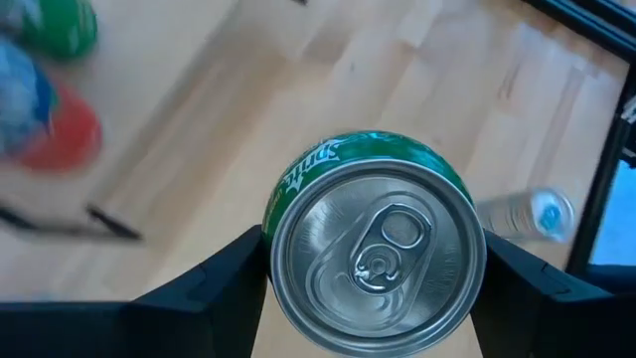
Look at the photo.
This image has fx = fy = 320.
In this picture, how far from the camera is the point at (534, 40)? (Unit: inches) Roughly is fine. The camera is 21in from the point at (534, 40).
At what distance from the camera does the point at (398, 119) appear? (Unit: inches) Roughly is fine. It's about 18in away.
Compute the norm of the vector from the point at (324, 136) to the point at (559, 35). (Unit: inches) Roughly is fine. It comes to 18in.
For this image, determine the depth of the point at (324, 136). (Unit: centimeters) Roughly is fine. The camera is 44cm from the point at (324, 136).
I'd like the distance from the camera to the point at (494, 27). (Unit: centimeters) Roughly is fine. Depth: 52cm.
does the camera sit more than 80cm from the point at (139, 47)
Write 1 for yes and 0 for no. 0
